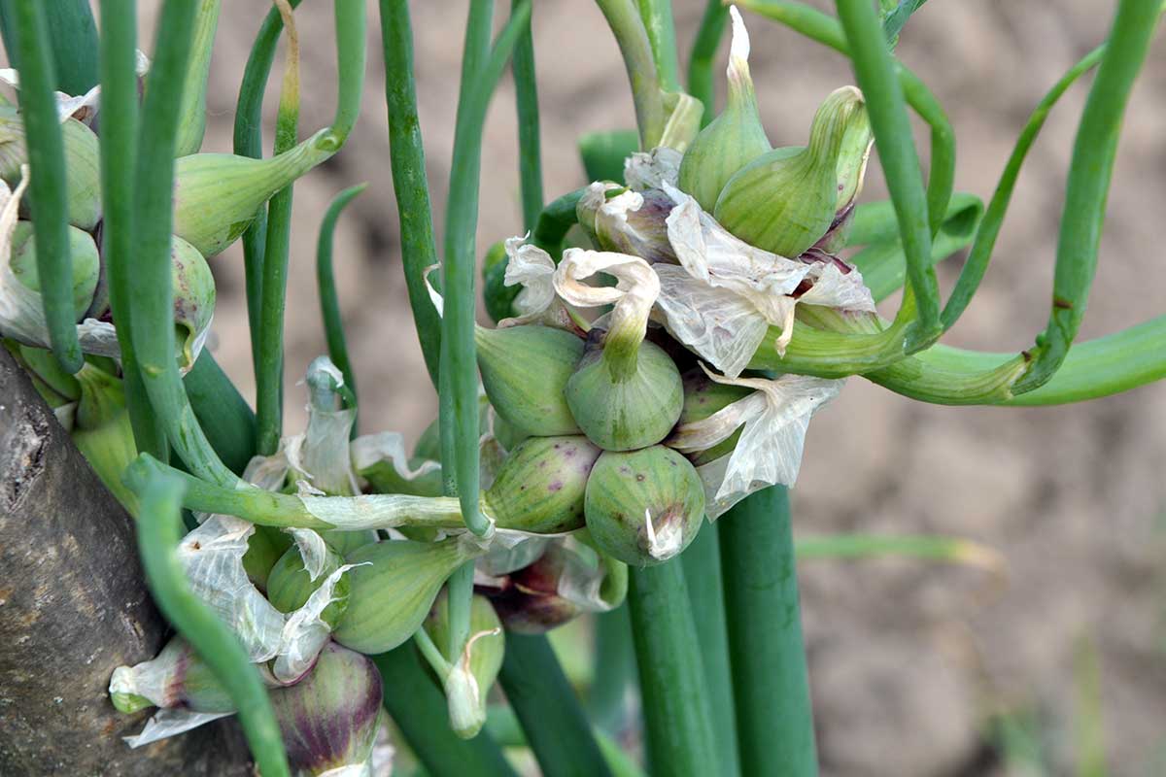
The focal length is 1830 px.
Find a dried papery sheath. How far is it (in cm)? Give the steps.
Location: (740, 289)
Edge pixels: (657, 273), (871, 310)
Apparent size = √((871 - 657)² + (310 - 273)²) = 217 px
True size ≈ 3.7 cm
Depth = focal length × true size / apparent size = 1830 × 3.7 / 217 = 31.2 cm
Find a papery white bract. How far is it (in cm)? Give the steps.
Location: (757, 438)
Edge pixels: (705, 483), (822, 378)
Apparent size = √((822 - 705)² + (483 - 378)²) = 157 px
True size ≈ 2.7 cm
Depth = focal length × true size / apparent size = 1830 × 2.7 / 157 = 31.5 cm
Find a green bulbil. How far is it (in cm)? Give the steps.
Location: (725, 135)
Edge pixels: (702, 205), (741, 28)
Apparent size = √((741 - 702)² + (205 - 28)²) = 181 px
True size ≈ 3.2 cm
Depth = focal length × true size / apparent size = 1830 × 3.2 / 181 = 32.4 cm
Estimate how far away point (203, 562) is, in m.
0.321
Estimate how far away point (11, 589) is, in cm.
30.7
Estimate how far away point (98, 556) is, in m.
0.321
